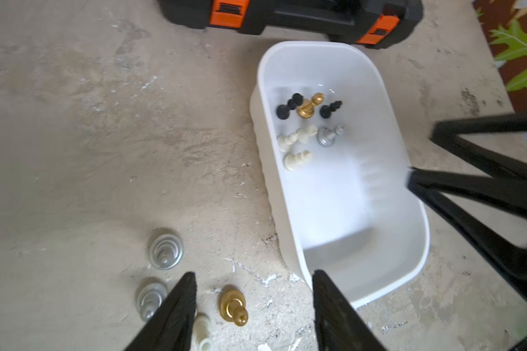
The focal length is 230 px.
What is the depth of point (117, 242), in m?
0.202
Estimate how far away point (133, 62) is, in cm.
24.4
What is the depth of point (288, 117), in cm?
28.4
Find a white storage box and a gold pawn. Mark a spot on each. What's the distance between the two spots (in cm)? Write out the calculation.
White storage box: at (348, 214), depth: about 29.0 cm
Gold pawn: at (233, 312), depth: about 19.3 cm
Gap in the image plane: about 14.7 cm
Depth gap = 29.0 - 19.3 = 9.7 cm
Straight-line distance = sqrt(gap in the image plane^2 + depth gap^2) = sqrt(14.7^2 + 9.7^2) = 17.6 cm
